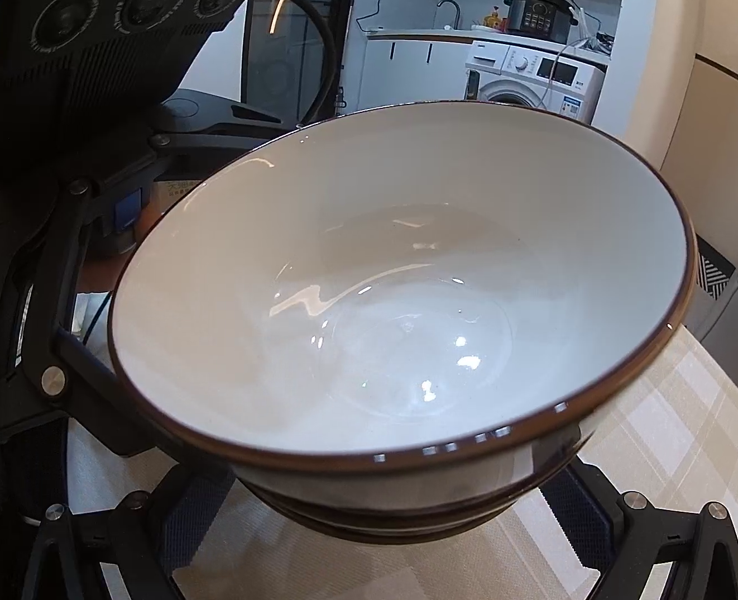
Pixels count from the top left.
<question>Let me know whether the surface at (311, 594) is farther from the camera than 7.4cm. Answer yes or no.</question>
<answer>Yes</answer>
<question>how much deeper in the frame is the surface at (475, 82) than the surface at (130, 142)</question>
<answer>80.2cm</answer>
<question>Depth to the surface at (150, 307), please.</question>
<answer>7.4cm</answer>
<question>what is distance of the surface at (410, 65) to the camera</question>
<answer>161.0cm</answer>
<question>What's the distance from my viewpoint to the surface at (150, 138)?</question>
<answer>9.8cm</answer>
